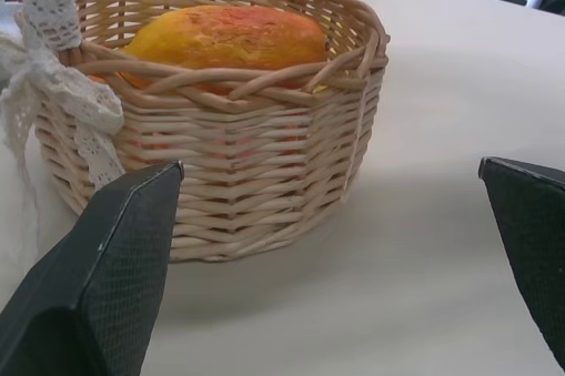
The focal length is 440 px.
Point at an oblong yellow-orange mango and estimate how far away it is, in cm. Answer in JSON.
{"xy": [225, 40], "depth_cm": 23.3}
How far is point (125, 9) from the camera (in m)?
0.28
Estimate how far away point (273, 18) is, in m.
0.26
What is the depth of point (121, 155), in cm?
18.0
